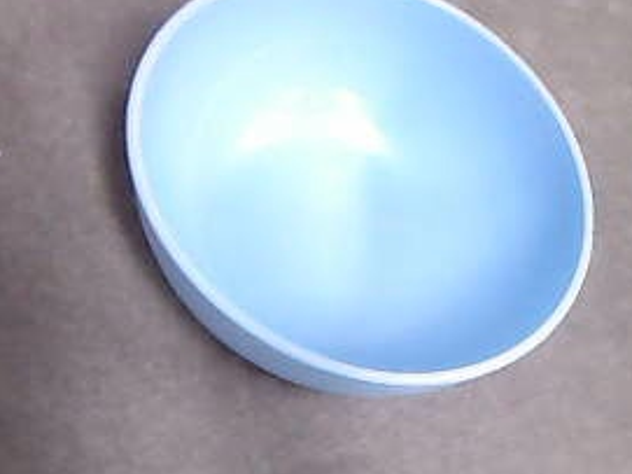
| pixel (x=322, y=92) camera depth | 0.361 m |
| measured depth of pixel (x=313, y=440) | 0.320 m |
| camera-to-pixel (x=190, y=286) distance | 0.285 m |
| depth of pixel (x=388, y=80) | 0.362 m |
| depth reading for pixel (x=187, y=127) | 0.326 m |
